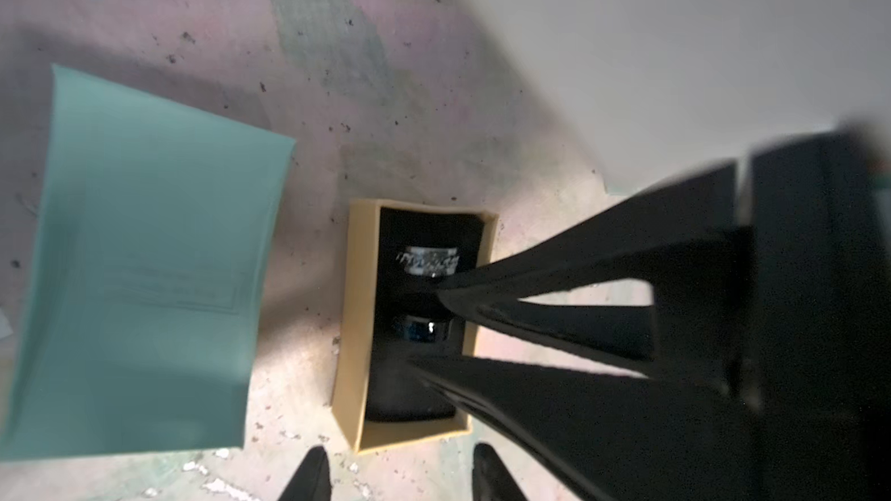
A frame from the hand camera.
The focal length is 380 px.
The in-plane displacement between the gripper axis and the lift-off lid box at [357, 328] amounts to 15 mm to the left and 3 mm up.
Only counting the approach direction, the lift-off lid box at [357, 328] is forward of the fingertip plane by 39 mm.
